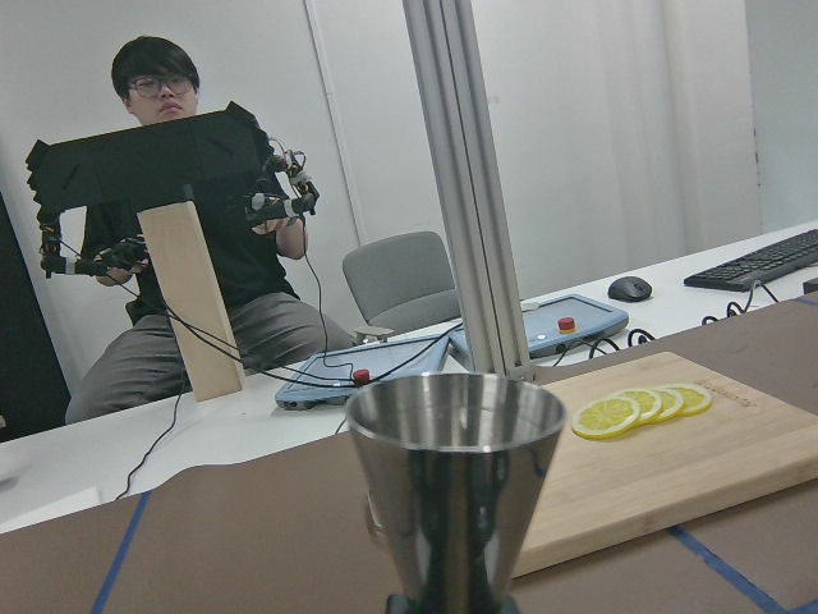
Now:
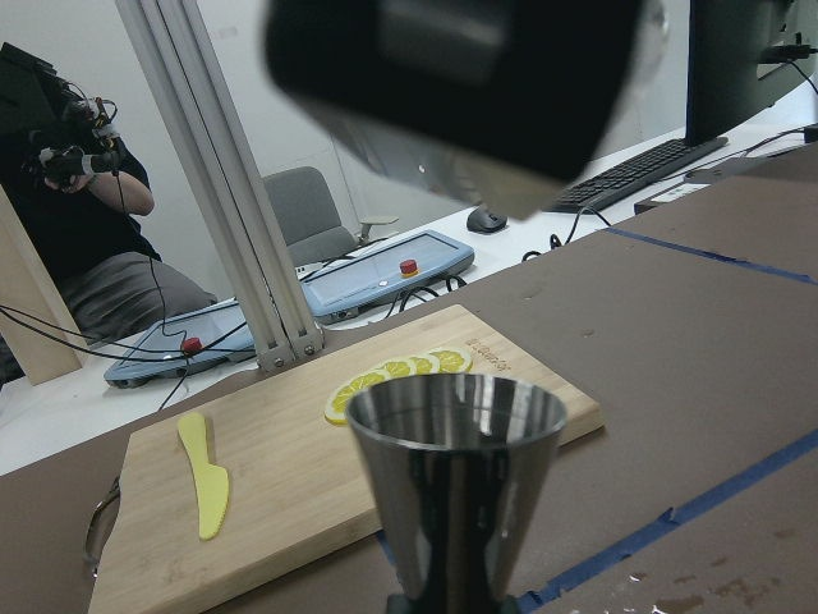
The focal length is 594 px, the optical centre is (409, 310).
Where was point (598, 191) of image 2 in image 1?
[747, 271]
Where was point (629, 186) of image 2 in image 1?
[780, 268]
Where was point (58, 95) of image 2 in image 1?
[263, 147]
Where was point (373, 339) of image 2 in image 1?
[591, 374]
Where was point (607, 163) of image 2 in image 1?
[741, 248]
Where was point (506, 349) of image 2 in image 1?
[742, 390]
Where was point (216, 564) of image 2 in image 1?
[527, 537]
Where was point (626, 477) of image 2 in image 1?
out of view
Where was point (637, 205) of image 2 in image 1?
[806, 284]
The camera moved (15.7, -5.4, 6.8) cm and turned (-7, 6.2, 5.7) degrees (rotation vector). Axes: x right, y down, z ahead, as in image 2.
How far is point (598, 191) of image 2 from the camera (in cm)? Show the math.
Match in image 1: (747, 271)
Lens distortion: small
With the camera's turn undone = (747, 271) rotated by (7, -6.2, -5.7) degrees = (663, 172)
Parallax in x = 663 − 598 = 65 px
Pixels from centre = 663 − 409 = 254 px
Depth = (focal length × move right − pixels from centre × move ahead) ÷ parallax = (594 × 15.7 − 254 × 6.8) ÷ 65 = (9325.8 − 1727.2) ÷ 65 = 7598.6 ÷ 65 = 116.9 cm
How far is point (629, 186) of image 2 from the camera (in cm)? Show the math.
Match in image 1: (780, 268)
Lens distortion: small
With the camera's turn undone = (780, 268) rotated by (7, -6.2, -5.7) degrees = (693, 166)
Parallax in x = 693 − 629 = 64 px
Pixels from centre = 693 − 409 = 284 px
Depth = (focal length × move right − pixels from centre × move ahead) ÷ parallax = (594 × 15.7 − 284 × 6.8) ÷ 64 = (9325.8 − 1931.2) ÷ 64 = 7394.6 ÷ 64 = 115.5 cm
